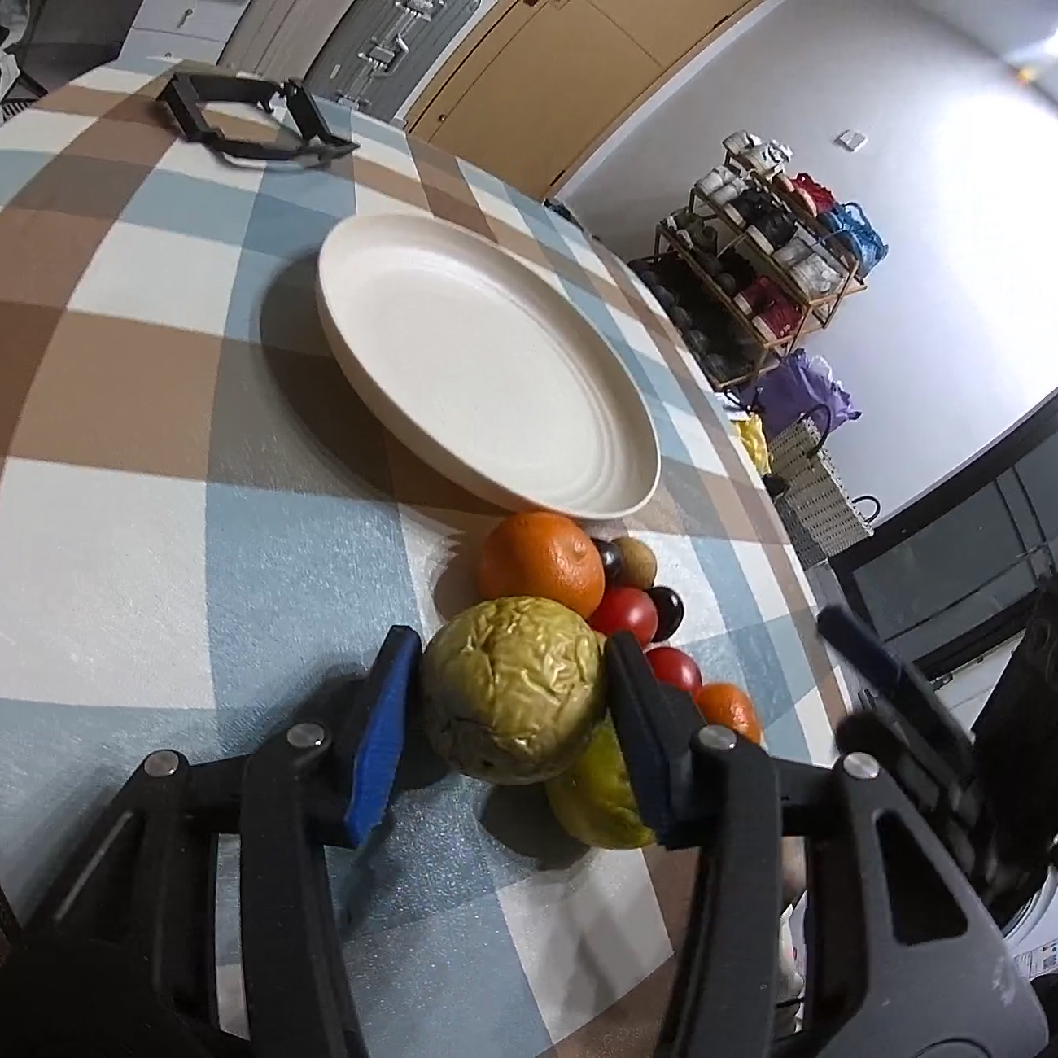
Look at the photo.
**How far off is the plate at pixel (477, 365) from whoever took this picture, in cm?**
23.0 centimetres

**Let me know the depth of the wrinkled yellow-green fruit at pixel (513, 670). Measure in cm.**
10.1 centimetres

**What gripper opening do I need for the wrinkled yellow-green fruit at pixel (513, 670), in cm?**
4.0 centimetres

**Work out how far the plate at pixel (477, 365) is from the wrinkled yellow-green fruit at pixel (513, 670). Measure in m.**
0.165 metres

